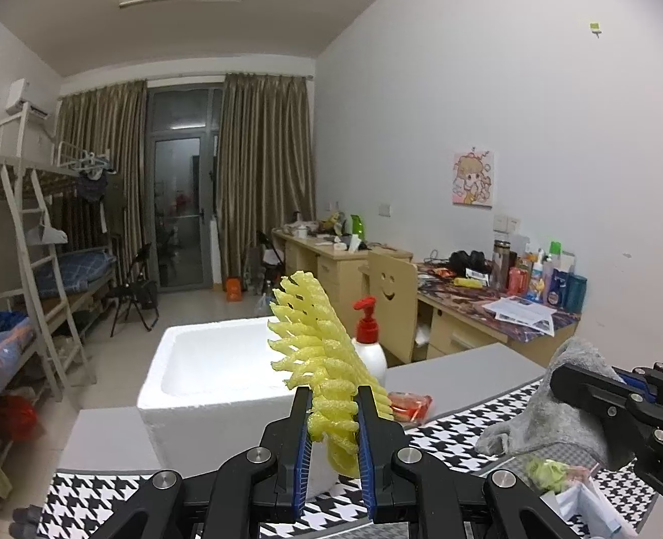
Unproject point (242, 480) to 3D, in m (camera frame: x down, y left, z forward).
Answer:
(0.053, 0.023, 0.064)

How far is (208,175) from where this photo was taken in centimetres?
350.6

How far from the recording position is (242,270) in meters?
3.640

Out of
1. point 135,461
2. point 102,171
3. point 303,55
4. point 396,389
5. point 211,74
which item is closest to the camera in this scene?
point 135,461

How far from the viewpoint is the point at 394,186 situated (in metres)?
2.243

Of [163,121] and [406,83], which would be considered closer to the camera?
[406,83]

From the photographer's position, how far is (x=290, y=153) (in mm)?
3675

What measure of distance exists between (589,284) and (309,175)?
3355 mm

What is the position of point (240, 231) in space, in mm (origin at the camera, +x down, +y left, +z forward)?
(-466, 1072, 3592)

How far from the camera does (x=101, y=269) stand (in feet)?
8.354

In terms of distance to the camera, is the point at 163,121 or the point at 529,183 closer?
the point at 529,183

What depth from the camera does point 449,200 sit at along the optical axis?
5.649 ft

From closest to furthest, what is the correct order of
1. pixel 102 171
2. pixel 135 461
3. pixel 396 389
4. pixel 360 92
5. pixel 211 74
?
pixel 135 461 < pixel 396 389 < pixel 102 171 < pixel 360 92 < pixel 211 74

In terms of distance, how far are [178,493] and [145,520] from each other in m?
0.013

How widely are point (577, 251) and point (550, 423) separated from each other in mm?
1252

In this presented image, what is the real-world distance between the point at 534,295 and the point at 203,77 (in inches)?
158.08

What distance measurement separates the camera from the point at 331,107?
320.7 cm

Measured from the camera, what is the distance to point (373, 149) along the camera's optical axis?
8.187 ft

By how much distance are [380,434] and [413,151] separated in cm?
217.0

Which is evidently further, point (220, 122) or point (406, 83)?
point (220, 122)

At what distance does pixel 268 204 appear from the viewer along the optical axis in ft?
12.150

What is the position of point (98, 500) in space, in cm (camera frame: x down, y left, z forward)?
(26.0, 28.5, 21.2)

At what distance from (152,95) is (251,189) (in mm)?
1878
